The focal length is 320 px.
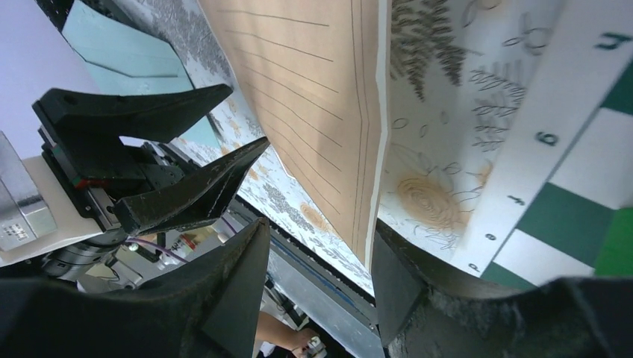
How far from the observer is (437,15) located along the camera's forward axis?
0.115 m

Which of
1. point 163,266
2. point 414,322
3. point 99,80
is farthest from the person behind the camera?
point 163,266

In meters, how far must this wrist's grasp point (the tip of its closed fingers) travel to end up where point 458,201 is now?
0.079

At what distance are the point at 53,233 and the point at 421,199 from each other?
205 millimetres

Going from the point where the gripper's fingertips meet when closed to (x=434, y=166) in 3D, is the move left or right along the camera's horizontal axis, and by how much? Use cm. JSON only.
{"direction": "right", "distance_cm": 6.1}

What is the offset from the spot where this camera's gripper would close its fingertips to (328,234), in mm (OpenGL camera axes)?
(11, -39, -205)

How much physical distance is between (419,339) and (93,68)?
0.503 meters

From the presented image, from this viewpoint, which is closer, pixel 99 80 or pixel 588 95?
pixel 588 95

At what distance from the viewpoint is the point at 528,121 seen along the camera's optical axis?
0.384 feet

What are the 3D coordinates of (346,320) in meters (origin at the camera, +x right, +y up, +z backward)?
(0.051, -0.257, -0.599)

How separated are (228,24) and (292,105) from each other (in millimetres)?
67

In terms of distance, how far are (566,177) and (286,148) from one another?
7.21 inches

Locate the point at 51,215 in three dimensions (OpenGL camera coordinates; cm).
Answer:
(-13.9, -1.7, -16.5)

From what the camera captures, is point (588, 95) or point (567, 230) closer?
point (588, 95)

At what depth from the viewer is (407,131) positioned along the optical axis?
0.165 m

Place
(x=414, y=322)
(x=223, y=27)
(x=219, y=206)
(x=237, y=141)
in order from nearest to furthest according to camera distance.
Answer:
(x=414, y=322), (x=223, y=27), (x=219, y=206), (x=237, y=141)

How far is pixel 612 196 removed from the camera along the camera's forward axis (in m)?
0.114

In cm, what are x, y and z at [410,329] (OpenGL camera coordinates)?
(2.2, -3.5, -7.7)

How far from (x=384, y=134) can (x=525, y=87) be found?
0.054 m

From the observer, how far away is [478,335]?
50mm

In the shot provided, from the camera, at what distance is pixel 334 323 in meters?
0.735

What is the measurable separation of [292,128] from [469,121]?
12.4 cm

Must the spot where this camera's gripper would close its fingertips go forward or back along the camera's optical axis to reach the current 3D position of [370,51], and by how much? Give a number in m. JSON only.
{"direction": "back", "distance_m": 0.021}

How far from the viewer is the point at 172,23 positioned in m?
0.267

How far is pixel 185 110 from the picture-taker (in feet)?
0.825

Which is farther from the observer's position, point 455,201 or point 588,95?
point 455,201

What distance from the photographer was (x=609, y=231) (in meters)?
0.116
